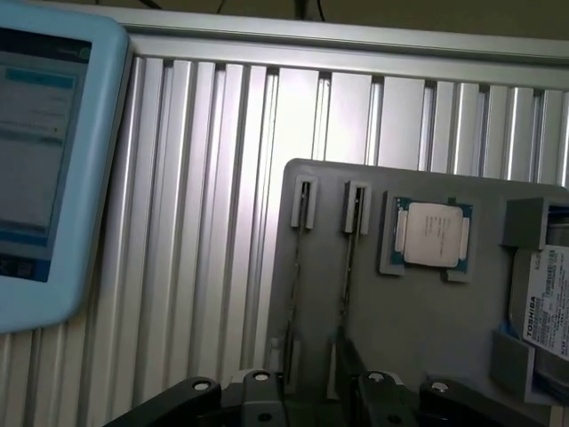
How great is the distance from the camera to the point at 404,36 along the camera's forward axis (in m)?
0.261

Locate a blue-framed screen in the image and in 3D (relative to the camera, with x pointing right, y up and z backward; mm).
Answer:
(45, 161), at (-160, 38, -233)

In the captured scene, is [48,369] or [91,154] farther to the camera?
[48,369]

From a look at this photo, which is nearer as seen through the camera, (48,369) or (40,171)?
(40,171)

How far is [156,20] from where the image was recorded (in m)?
0.263

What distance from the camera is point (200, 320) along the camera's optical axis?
0.263 metres

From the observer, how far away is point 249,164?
26.3cm

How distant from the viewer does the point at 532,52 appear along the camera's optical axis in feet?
0.845

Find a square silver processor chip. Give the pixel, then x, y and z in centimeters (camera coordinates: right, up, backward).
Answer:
(434, 235), at (10.3, -1.2, -23.8)

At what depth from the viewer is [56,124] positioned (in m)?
0.234

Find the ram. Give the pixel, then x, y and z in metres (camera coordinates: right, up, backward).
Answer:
(348, 268), at (0.046, -0.036, -0.249)

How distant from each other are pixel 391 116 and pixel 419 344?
0.168 meters

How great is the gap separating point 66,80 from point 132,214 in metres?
0.101

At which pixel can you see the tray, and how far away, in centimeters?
(399, 338), 25.0 centimeters

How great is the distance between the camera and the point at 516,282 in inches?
9.31

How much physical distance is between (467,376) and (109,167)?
0.294 m

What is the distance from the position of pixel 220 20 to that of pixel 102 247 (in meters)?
0.195

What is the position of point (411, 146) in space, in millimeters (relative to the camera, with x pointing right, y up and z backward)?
(95, 53, -260)

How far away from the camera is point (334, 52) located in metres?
0.272

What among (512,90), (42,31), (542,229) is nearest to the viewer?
(542,229)

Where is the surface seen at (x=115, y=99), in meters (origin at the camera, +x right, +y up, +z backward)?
(-0.115, 0.081, -0.237)
